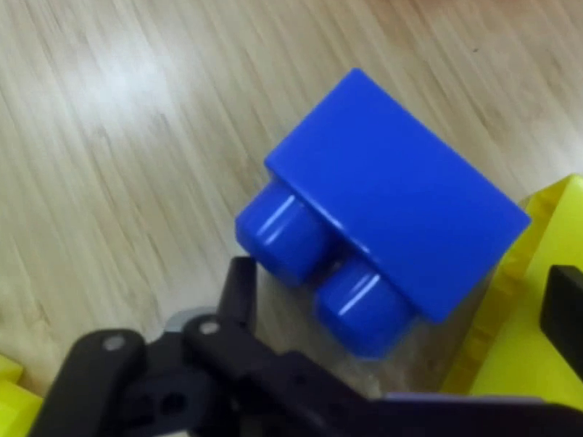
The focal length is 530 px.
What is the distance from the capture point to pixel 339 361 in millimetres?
191

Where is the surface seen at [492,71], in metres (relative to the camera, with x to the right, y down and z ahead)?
(0.079, -0.058, 0.206)

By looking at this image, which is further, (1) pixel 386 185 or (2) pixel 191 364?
(1) pixel 386 185

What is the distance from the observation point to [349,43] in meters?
0.21

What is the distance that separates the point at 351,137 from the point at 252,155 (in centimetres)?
6.8

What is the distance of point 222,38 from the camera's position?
0.21 m

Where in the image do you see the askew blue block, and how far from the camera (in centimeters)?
(397, 197), 14.1 centimeters

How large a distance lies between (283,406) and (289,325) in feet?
0.36

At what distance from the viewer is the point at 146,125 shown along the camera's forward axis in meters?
0.21

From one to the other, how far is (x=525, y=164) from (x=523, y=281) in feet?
0.18

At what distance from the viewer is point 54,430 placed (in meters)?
0.09

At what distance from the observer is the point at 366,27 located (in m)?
0.21

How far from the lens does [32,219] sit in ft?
0.67

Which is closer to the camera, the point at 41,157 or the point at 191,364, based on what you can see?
the point at 191,364

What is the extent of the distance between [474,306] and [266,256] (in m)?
0.09

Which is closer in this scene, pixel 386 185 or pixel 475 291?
pixel 386 185

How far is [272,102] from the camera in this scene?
0.21m

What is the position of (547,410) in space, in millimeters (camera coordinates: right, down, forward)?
(46, 34, 94)
